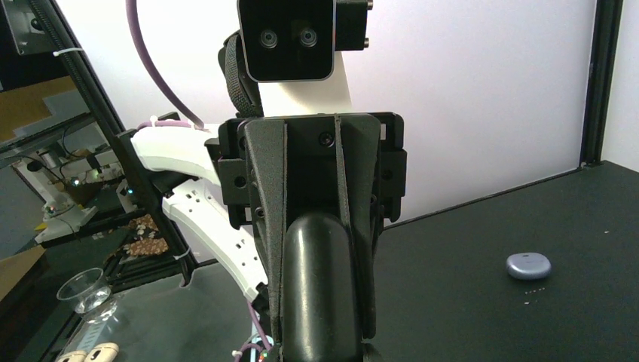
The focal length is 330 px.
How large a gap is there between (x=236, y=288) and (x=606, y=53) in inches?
36.49

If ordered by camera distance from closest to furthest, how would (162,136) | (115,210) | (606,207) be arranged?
(162,136) < (606,207) < (115,210)

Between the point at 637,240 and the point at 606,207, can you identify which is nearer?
the point at 637,240

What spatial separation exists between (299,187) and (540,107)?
803 millimetres

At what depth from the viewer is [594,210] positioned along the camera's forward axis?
619 millimetres

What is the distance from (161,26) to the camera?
57.6 cm

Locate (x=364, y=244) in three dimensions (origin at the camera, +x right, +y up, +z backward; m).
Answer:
(0.018, -0.023, -0.122)

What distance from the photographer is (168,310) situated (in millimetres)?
676

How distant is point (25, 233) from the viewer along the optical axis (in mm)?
2776

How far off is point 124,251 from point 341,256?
101.9cm

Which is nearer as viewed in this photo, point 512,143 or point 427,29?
point 427,29

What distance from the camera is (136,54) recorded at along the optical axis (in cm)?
59.5

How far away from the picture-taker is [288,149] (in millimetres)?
147

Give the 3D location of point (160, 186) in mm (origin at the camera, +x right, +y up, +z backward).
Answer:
(-219, -6, -458)

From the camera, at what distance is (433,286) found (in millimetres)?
557

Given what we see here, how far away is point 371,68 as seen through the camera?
65.3 centimetres

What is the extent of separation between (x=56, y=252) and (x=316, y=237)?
3.13 metres
